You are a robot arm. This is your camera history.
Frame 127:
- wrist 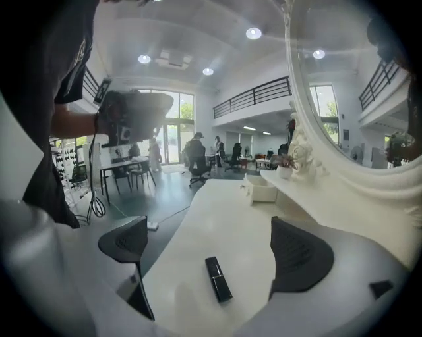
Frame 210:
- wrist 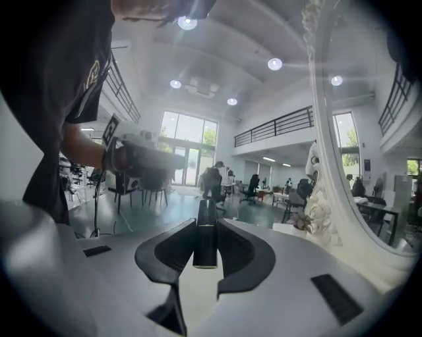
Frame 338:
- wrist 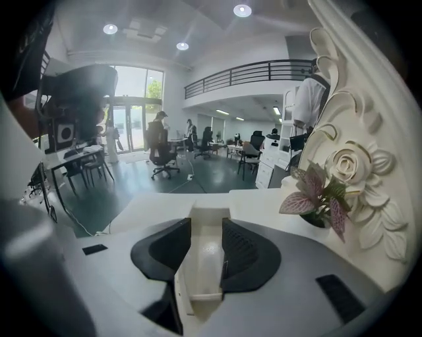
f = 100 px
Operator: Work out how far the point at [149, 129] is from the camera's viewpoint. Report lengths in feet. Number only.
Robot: 8.4
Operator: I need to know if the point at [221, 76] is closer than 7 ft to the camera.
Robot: No
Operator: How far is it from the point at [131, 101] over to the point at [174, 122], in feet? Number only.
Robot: 12.4
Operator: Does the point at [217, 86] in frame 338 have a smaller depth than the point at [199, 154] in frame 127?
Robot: No
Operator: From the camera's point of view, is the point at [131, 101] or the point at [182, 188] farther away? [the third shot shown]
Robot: point at [131, 101]
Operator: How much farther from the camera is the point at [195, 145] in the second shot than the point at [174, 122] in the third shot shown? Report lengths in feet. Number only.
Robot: 4.2
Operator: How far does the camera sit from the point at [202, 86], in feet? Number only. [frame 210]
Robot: 20.9
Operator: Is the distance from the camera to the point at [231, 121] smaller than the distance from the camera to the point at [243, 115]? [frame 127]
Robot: No
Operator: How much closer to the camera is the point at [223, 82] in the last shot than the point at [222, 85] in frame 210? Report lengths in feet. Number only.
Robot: 3.3
